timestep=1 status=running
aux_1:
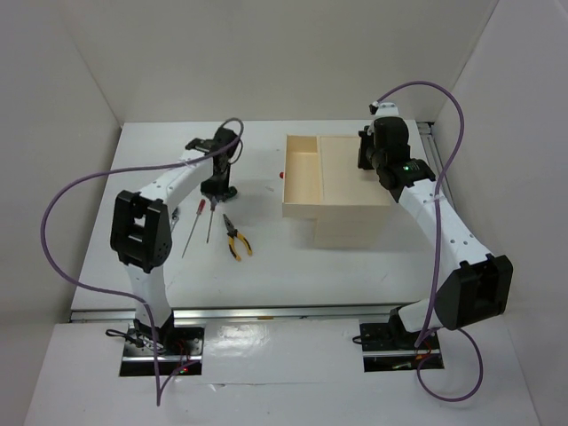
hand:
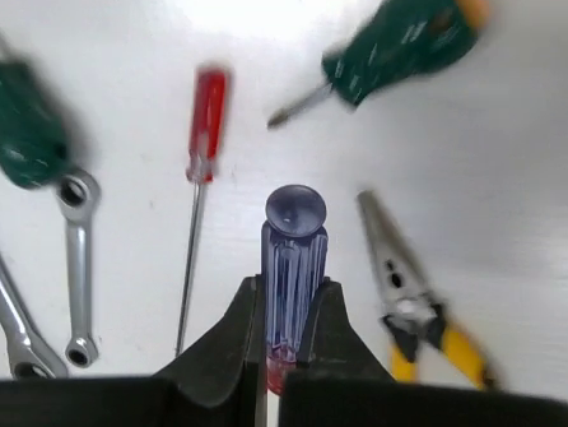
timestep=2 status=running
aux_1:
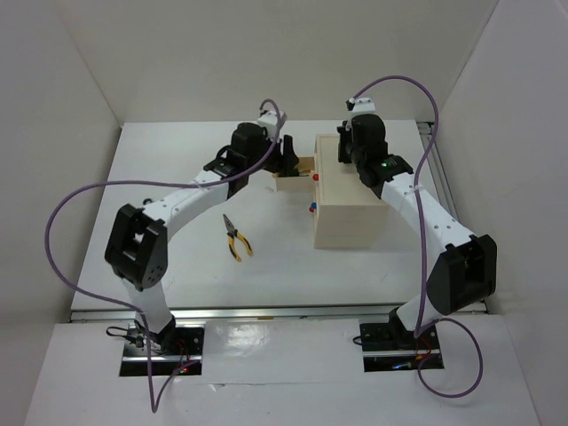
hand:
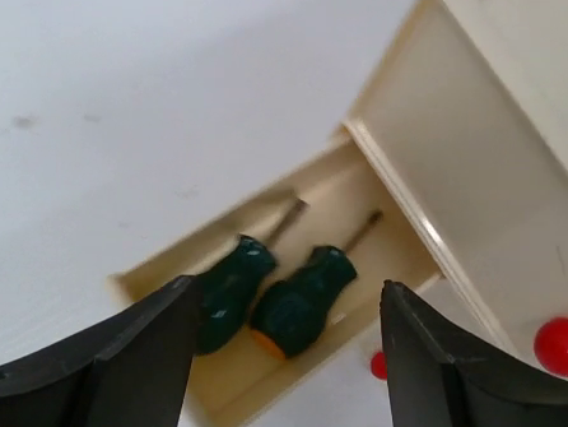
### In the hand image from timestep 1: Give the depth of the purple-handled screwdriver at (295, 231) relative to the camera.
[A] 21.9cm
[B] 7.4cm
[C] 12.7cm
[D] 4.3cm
C

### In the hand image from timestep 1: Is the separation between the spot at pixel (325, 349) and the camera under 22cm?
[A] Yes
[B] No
A

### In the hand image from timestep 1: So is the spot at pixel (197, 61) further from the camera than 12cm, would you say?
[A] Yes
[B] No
A

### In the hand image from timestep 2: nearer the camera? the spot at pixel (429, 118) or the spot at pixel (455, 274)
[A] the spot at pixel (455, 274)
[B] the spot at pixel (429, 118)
B

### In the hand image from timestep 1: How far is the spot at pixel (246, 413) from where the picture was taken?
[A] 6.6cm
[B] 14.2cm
A

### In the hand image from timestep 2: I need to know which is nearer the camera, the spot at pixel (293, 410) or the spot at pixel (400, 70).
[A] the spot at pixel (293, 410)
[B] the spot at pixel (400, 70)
B

